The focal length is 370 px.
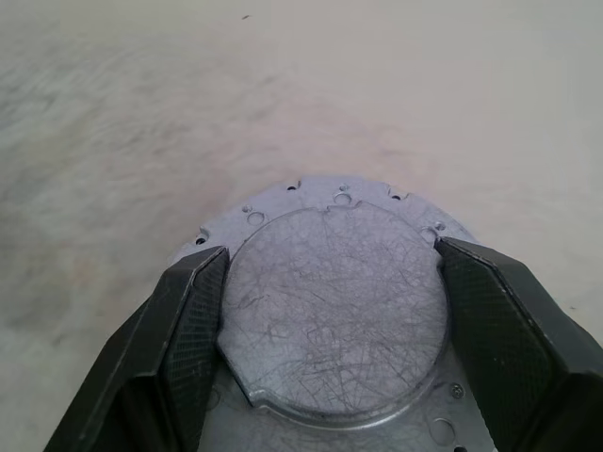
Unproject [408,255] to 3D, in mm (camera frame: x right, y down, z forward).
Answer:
(29, 8, 98)

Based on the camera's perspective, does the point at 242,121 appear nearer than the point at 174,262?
No

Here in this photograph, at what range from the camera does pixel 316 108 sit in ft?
0.591

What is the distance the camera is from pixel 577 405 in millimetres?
55

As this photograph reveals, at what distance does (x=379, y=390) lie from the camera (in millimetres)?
78

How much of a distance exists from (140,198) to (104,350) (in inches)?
3.83

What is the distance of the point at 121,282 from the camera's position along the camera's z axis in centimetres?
12.6

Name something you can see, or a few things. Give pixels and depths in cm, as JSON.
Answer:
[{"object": "lid", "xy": [334, 320], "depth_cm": 8.7}]

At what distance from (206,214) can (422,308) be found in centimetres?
8.8

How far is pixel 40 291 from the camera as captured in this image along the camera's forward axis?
0.125 m

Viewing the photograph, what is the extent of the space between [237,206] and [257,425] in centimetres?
6.1

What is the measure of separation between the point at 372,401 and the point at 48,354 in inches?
3.85

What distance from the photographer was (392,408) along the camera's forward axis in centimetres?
7.7

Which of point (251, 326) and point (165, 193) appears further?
point (165, 193)

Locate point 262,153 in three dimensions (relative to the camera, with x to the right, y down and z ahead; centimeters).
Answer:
(-1.5, -3.1, 16.3)

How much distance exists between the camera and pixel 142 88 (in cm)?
19.9

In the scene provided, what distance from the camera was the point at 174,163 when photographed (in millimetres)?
162

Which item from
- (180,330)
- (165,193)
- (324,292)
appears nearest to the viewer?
(180,330)
